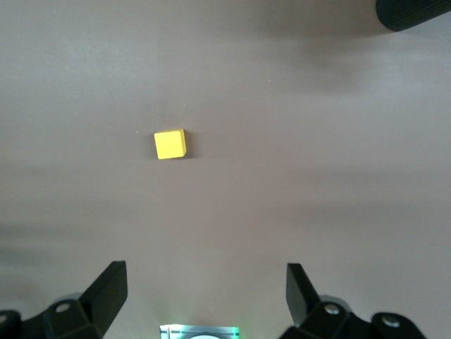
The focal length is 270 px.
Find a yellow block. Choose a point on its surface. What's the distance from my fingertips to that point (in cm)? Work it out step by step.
Where the fingertips would meet: pixel (209, 270), depth ≈ 16.4 cm
Yellow block: pixel (170, 141), depth ≈ 51.7 cm
Ahead = object depth - fingertip depth = 51.7 - 16.4 = 35.3 cm
Right of the fingertips ≈ -9.7 cm
Down from the fingertips ≈ -11.5 cm
Total distance = sqrt(ahead^2 + right^2 + down^2) = sqrt(35.3^2 + (-9.7)^2 + (-11.5)^2) = 38.4 cm
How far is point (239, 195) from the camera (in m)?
0.585
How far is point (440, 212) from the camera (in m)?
0.589
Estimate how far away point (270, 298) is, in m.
0.644
